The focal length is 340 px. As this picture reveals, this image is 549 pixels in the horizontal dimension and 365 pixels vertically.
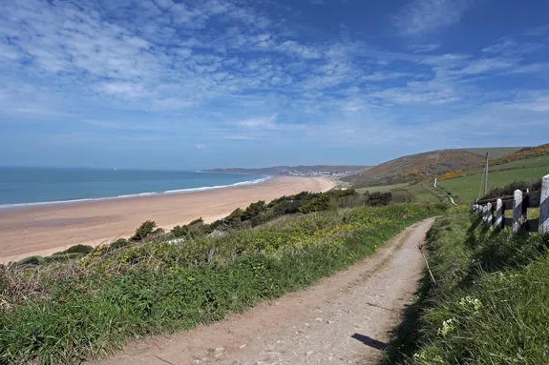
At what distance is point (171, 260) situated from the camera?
6732 mm

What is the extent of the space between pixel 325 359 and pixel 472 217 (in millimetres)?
12767

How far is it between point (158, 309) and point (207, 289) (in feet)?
2.92

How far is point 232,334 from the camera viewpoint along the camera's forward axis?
495 cm

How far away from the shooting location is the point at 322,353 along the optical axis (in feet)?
14.6

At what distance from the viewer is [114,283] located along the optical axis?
506 centimetres

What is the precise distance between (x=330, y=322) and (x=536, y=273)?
127 inches

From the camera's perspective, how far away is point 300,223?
13.3 meters

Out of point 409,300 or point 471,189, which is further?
point 471,189

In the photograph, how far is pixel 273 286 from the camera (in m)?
6.56

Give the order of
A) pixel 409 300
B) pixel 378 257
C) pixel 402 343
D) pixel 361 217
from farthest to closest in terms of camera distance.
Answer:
1. pixel 361 217
2. pixel 378 257
3. pixel 409 300
4. pixel 402 343

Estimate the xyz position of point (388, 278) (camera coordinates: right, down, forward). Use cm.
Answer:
(281, 239, 835)

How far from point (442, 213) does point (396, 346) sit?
27144 mm

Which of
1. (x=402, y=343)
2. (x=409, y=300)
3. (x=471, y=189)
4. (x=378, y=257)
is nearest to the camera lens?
(x=402, y=343)

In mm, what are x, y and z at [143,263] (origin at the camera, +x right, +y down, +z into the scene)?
(-2369, 1472, 6107)

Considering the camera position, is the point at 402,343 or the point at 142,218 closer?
the point at 402,343

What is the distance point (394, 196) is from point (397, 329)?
34555mm

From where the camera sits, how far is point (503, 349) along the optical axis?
2190 millimetres

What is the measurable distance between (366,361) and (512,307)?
2119mm

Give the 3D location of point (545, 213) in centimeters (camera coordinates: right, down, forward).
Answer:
(312, 36, 389)

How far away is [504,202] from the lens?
6307 millimetres

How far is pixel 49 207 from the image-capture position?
38.0 meters
